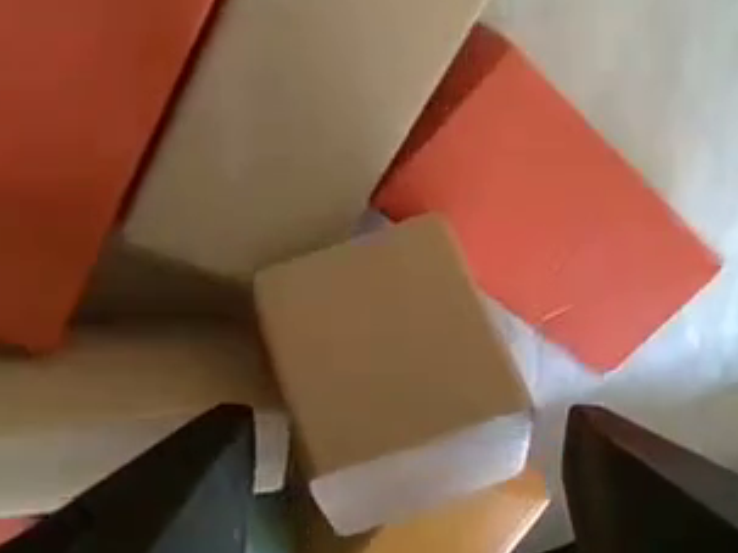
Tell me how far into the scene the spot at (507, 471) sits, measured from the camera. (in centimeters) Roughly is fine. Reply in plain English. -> The camera sees the spot at (507, 471) at a depth of 10 centimeters.
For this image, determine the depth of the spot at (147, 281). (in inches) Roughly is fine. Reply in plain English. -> From the lens, the spot at (147, 281) is about 5 inches away.
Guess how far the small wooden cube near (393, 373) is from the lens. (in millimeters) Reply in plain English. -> The small wooden cube near (393, 373) has a depth from the camera of 93 millimeters.
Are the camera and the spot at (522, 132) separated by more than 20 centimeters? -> no
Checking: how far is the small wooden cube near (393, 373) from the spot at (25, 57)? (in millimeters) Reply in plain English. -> The straight-line distance between the small wooden cube near (393, 373) and the spot at (25, 57) is 54 millimeters.
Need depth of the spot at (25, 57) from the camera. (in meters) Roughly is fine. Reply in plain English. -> The distance between the lens and the spot at (25, 57) is 0.09 meters.
